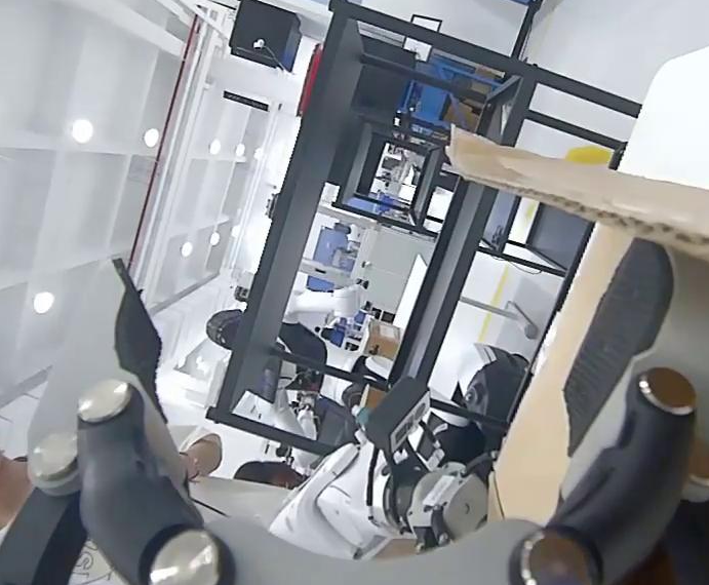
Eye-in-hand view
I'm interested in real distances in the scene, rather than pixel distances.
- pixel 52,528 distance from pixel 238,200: 597.5 cm
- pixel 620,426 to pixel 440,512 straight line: 40.1 cm
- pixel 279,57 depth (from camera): 321.9 cm
